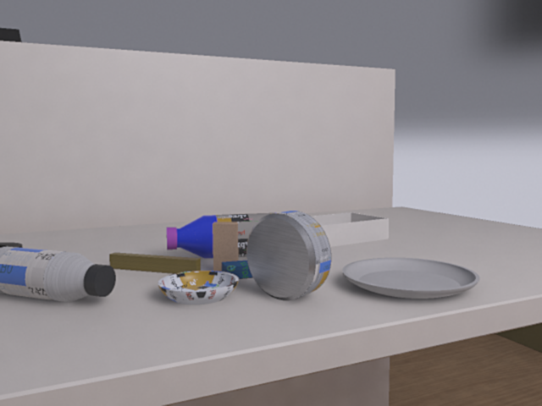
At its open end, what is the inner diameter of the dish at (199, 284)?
approx. 2.9 in

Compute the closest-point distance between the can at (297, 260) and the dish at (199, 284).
approx. 0.5 in

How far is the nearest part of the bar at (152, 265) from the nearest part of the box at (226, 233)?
approx. 0.6 in

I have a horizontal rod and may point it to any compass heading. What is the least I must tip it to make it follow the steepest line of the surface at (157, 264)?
approx. 90°

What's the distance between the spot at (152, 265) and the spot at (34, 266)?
approx. 5.9 in

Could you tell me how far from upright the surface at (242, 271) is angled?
approx. 0°

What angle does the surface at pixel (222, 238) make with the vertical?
approx. 0°

